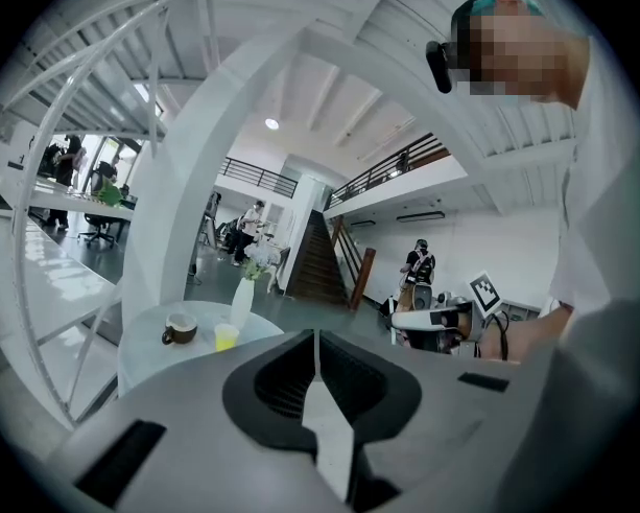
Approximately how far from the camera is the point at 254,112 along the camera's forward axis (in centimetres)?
425.4

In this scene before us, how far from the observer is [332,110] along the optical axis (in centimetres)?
409.2

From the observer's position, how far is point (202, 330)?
459 mm

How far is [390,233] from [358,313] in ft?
7.576

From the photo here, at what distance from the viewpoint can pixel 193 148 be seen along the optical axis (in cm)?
43.6

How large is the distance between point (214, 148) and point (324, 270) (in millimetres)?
3184

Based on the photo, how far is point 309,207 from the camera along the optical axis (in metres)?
2.530

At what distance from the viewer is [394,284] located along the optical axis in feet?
11.684

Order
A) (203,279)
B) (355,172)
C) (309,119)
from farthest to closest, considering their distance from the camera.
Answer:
(355,172) → (309,119) → (203,279)

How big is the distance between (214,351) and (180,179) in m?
0.621

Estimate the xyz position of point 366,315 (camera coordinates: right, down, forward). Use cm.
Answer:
(94.9, 118.5, 302.9)

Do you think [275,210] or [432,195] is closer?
[432,195]

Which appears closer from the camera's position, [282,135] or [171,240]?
[171,240]

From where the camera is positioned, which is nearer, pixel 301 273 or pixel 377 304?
pixel 301 273

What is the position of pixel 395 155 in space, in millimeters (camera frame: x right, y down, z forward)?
(1718, -2303, 3036)

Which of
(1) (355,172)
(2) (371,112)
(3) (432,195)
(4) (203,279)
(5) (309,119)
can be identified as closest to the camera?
(4) (203,279)

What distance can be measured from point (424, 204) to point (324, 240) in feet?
8.879

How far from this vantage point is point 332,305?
9.618ft

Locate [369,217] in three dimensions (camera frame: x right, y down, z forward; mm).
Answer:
(1469, -1155, 4540)

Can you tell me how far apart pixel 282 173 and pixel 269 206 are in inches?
55.80

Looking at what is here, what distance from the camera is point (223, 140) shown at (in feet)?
1.863

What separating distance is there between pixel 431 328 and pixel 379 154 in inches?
261.41

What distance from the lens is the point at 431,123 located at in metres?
1.024
